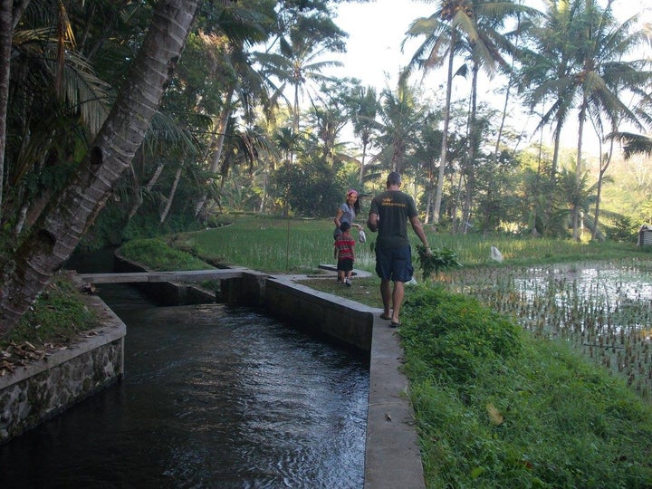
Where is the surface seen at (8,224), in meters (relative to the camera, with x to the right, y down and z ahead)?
(-4.48, -0.29, 7.66)

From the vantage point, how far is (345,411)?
16.7 feet

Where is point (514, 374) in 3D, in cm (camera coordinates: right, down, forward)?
(158, 109, 455)

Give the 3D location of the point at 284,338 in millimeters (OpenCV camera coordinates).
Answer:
(-595, 1354, 7848)

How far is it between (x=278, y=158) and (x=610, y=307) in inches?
421

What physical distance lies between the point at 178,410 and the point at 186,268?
7552 millimetres

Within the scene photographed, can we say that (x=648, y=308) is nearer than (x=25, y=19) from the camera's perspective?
No

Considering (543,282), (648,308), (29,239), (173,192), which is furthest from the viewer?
(173,192)

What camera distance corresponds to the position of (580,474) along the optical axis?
3.08 m

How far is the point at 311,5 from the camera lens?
20250 millimetres

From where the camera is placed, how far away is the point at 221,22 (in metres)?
11.9

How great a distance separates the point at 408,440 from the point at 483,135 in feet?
98.8

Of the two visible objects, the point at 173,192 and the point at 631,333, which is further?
the point at 173,192

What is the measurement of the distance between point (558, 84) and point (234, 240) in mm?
17665

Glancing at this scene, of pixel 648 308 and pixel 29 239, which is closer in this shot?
pixel 29 239

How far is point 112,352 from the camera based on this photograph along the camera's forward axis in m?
5.66

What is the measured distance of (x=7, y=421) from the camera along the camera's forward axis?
13.7ft

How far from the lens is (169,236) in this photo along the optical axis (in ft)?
65.0

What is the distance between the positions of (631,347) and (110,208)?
57.2 feet

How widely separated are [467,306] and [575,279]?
7.41 meters

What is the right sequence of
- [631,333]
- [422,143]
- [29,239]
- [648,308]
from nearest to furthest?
[29,239] < [631,333] < [648,308] < [422,143]

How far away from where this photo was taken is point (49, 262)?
389cm

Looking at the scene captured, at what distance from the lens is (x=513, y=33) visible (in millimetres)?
29141
